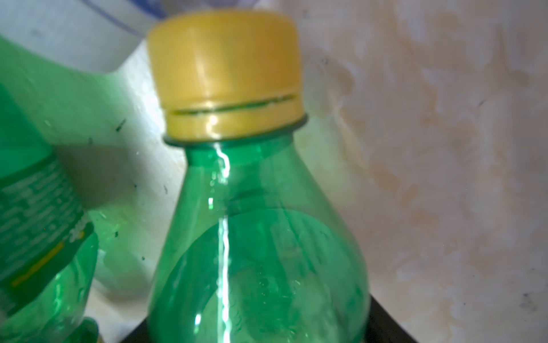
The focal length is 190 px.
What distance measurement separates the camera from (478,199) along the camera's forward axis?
0.095 meters

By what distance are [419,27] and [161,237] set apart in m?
0.134

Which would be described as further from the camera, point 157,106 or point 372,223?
point 372,223

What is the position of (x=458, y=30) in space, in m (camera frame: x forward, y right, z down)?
(0.068, 0.069, -0.044)

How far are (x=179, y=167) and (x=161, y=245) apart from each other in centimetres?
4.2

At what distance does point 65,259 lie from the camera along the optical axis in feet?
0.205

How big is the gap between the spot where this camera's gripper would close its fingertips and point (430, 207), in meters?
0.088

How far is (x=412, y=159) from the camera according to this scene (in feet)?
0.282

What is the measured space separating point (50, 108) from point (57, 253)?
1.92 inches

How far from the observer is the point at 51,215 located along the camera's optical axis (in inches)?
2.38

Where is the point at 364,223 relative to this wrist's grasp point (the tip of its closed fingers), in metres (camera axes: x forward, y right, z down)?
(0.003, 0.051, -0.022)

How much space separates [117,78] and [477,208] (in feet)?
0.560

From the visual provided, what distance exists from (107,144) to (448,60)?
13.5cm

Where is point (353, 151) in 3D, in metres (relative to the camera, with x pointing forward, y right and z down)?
(0.083, 0.038, -0.004)

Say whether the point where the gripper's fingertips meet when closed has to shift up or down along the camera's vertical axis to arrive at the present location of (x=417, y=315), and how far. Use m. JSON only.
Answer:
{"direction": "down", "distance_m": 0.044}

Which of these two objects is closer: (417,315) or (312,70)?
(312,70)

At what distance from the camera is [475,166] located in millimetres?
89

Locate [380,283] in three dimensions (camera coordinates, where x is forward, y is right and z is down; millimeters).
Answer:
(114, 68, 67)

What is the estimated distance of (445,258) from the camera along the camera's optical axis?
0.109 metres

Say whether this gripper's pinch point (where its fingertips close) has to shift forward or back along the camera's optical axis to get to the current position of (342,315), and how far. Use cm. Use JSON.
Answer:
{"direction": "back", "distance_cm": 3.1}

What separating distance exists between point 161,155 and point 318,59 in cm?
7.1

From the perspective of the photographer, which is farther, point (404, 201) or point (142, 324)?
point (404, 201)

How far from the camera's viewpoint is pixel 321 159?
8.4 centimetres

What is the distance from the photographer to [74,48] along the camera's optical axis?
2.53 inches

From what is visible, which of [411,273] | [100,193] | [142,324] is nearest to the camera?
[142,324]

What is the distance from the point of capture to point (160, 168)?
8.2 cm

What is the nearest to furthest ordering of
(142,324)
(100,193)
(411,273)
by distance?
(142,324)
(100,193)
(411,273)
